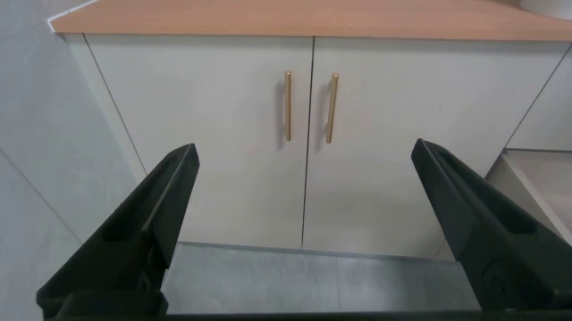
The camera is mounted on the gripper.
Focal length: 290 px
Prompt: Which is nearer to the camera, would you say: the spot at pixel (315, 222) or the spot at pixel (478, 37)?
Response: The spot at pixel (478, 37)

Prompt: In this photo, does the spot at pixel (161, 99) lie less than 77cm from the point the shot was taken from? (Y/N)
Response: Y

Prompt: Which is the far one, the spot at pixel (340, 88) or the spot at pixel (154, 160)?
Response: The spot at pixel (154, 160)

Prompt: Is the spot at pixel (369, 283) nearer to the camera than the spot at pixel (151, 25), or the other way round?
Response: The spot at pixel (151, 25)

